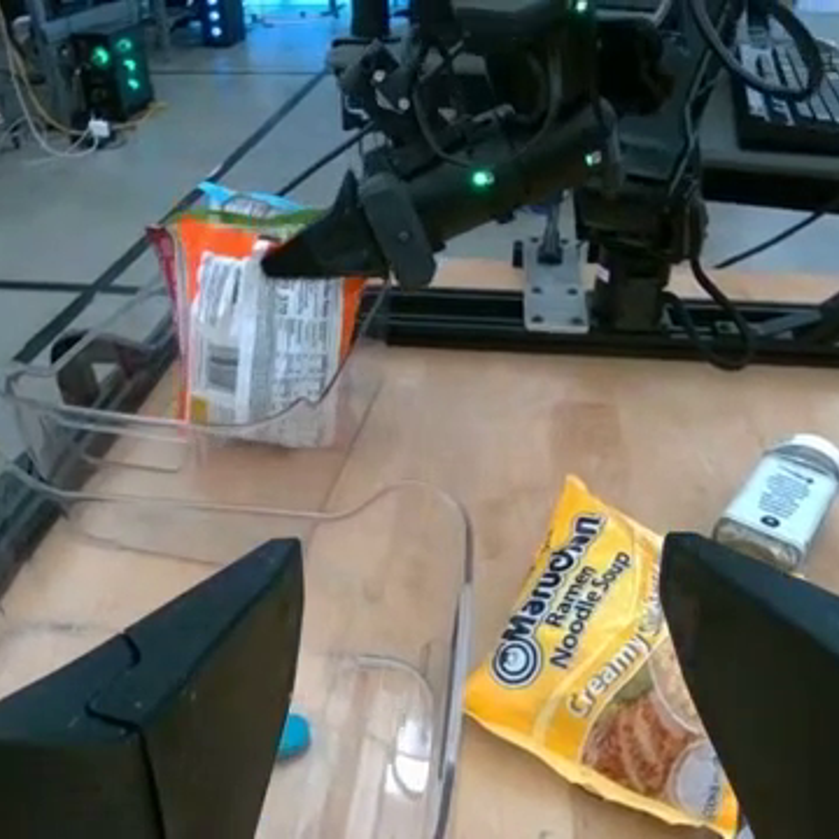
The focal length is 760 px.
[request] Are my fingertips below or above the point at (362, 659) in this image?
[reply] above
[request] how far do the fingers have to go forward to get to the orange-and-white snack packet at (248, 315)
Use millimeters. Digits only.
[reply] 347
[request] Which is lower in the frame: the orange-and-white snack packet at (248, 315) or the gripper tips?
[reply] the gripper tips
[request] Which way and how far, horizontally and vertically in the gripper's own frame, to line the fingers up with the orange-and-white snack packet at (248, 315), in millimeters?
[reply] left 106, then down 36
